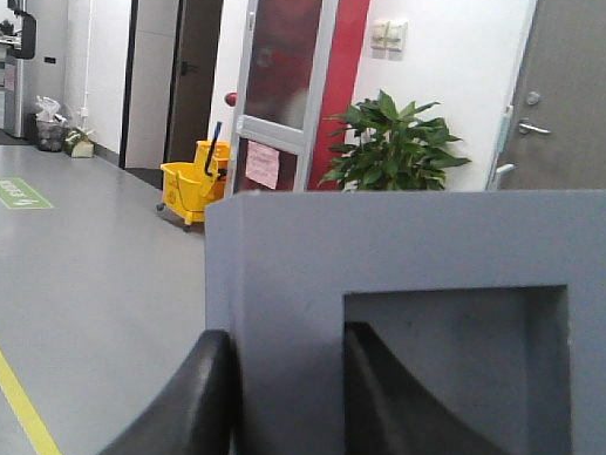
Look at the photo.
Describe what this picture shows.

A large grey-blue object with a rectangular recess or opening is close to the camera between dark, blurry gripper fingers, with a grey-floored indoor space behind it containing a leafy green plant, a yellow mop bucket, white walls and doors.

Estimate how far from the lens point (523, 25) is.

Around 230 cm

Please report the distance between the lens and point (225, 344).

Around 11 cm

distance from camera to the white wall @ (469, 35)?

Around 247 cm

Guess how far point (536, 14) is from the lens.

Around 227 cm

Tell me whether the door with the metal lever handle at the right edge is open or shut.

The door with the lever handle looks shut.

